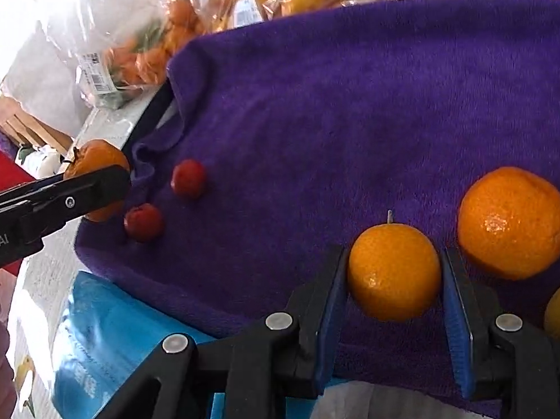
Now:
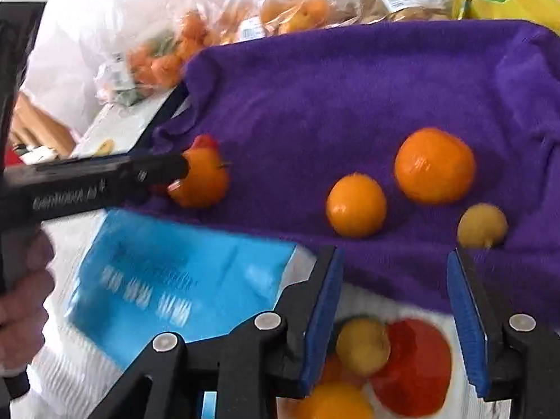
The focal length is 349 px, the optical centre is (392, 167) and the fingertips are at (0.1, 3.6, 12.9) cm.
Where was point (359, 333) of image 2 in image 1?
out of view
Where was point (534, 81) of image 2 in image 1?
out of view
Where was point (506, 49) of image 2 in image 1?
out of view
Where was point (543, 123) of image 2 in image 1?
out of view
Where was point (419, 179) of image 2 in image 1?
[496, 246]
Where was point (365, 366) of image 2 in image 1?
out of view
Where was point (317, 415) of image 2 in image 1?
out of view
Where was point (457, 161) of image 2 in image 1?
[550, 221]
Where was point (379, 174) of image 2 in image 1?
[426, 218]
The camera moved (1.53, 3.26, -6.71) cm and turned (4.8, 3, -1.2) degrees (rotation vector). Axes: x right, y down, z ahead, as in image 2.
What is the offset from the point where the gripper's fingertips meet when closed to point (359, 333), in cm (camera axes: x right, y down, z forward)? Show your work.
Same point in image 1: out of view, so can't triangulate
Estimated depth ≈ 14.6 cm
Right of the camera ≈ -1.5 cm
Down from the camera ≈ 7.5 cm
Offset = (right, down, depth) - fingertips = (-1.5, 7.5, 14.6) - (0.1, 3.6, 12.9) = (-1.6, 3.9, 1.7) cm
Would closing now pinch that exact spot? no
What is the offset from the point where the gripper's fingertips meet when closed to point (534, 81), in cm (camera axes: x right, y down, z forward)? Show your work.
Same point in image 1: out of view, so can't triangulate
Estimated depth ≈ 20.5 cm
Right of the camera ≈ 9.1 cm
Down from the camera ≈ -5.5 cm
Offset = (right, down, depth) - fingertips = (9.1, -5.5, 20.5) - (0.1, 3.6, 12.9) = (9.0, -9.1, 7.6) cm
Would closing now pinch that exact spot? no
